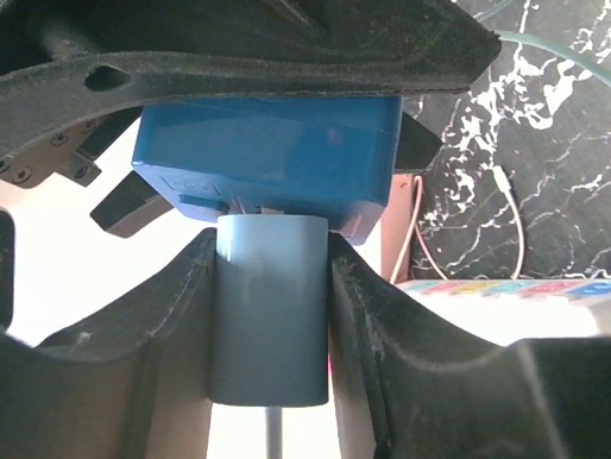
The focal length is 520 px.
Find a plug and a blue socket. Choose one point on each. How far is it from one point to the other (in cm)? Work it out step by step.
Plug: pixel (270, 329), depth ≈ 11.0 cm
Blue socket: pixel (273, 156), depth ≈ 11.2 cm
Difference across the image ≈ 3.7 cm
Depth difference = 11.2 - 11.0 = 0.2 cm
Straight-line distance = √(difference across the image² + depth difference²) = √(3.7² + 0.2²) = 3.7 cm
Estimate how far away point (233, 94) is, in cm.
11.0
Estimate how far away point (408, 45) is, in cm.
10.5
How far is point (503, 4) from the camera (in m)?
0.369
